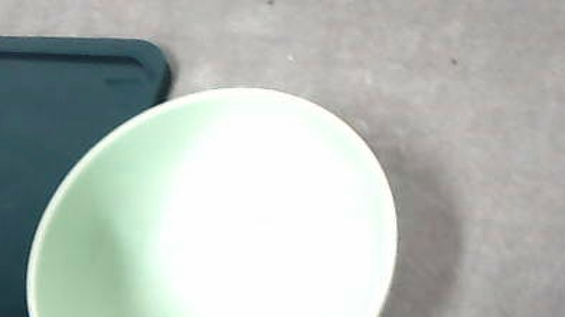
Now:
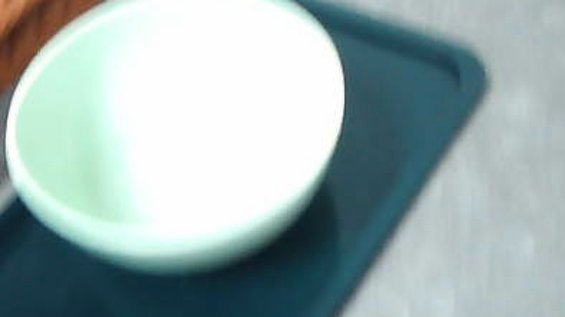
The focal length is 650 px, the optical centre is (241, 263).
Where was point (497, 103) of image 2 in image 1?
[184, 81]
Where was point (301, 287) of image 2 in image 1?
hidden
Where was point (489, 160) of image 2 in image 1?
hidden
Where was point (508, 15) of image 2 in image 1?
out of view
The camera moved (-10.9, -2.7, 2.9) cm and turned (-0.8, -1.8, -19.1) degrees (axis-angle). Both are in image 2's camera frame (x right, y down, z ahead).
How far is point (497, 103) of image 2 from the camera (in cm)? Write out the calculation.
Match in image 1: (184, 81)
Lens distortion: small
Without the rotation = (184, 81) rotated by (0.8, 1.8, 19.1) degrees = (268, 66)
Parallax in x = 268 - 497 = -229 px
Pixels from centre = 268 - 241 = 27 px
Depth = (focal length * move right - pixels from centre * move ahead) / parallax = (650 * (-10.9) - 27 * 2.9) / (-229) = (-7085 - 78.3) / (-229) = -7163.3 / (-229) = 31.3 cm
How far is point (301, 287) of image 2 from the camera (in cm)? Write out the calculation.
Match in image 1: hidden, so can't triangulate
Depth by eye ≈ 27.6 cm
